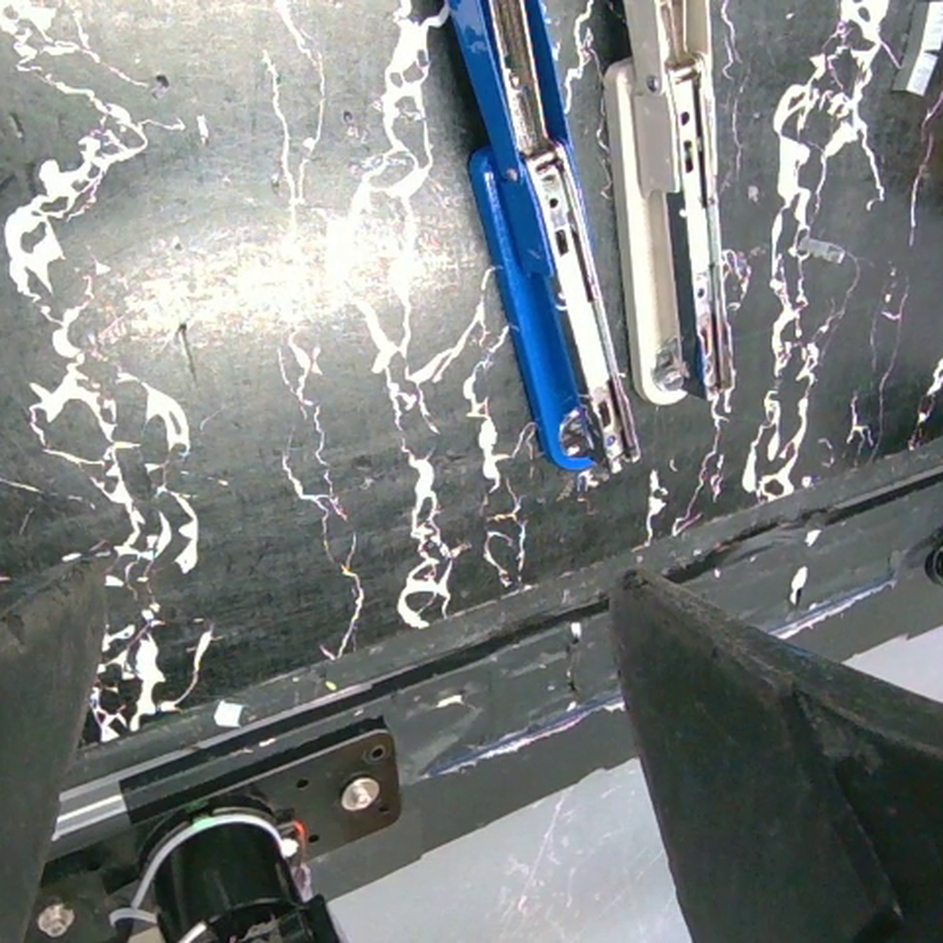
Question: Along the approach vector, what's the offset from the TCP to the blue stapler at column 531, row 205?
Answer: 191 millimetres.

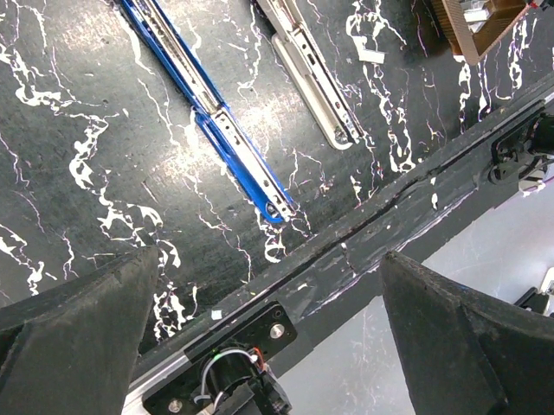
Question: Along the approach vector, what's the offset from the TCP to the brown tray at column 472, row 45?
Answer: 343 millimetres.

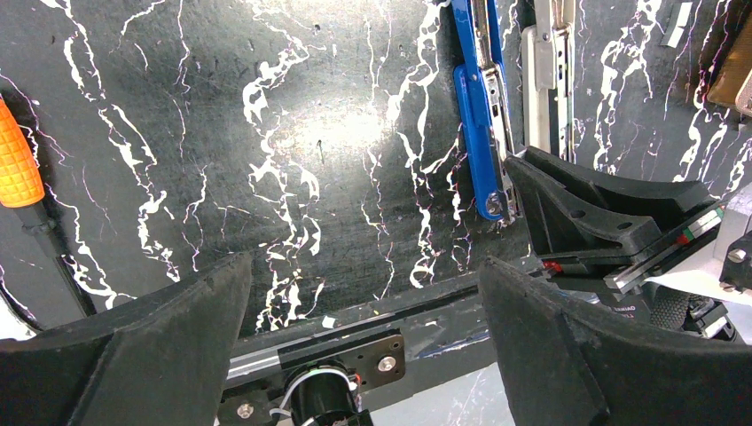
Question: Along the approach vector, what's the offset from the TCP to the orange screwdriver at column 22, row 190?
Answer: 75 millimetres.

